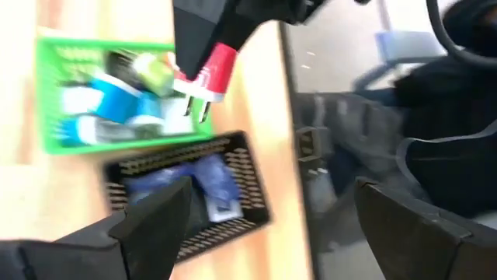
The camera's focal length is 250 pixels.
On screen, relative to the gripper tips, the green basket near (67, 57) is higher.
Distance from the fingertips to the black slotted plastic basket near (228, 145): 8 inches.
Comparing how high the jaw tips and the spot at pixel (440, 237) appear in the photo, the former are higher.
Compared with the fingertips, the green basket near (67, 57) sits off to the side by 8 inches to the left.
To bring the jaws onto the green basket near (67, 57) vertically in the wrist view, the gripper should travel 2 inches up.
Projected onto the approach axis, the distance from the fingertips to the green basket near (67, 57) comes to 7 inches.
